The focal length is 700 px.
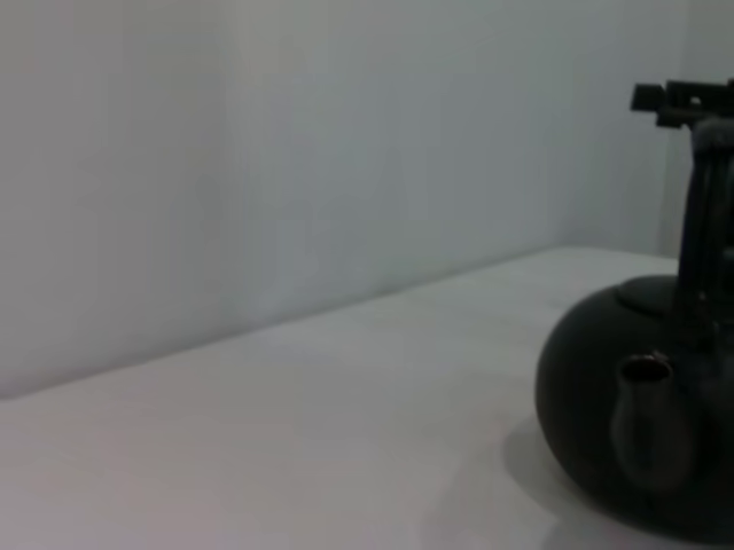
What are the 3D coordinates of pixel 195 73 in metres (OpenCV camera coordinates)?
(-0.113, -0.141, 0.485)

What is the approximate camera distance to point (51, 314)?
0.452 meters

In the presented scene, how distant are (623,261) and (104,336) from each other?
0.602 m

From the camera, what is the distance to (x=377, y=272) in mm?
672

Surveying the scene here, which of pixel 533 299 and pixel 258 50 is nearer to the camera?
pixel 258 50

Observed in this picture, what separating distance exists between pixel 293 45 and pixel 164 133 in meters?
0.127

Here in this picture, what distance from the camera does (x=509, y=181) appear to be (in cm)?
79.2

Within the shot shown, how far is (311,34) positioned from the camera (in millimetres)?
544

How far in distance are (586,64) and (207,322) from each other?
56.2 cm

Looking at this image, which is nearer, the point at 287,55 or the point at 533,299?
the point at 287,55

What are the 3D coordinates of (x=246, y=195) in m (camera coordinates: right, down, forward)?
(-0.088, -0.065, 0.544)

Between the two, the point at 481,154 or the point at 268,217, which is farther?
the point at 481,154

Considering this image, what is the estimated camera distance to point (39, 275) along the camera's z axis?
0.440m

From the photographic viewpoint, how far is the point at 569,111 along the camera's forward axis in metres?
0.835

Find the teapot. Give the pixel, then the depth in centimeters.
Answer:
[598,401], 31.0 centimeters

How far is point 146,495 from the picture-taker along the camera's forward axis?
0.355 metres

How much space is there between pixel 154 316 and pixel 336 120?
8.80 inches

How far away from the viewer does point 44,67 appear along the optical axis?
1.340 ft
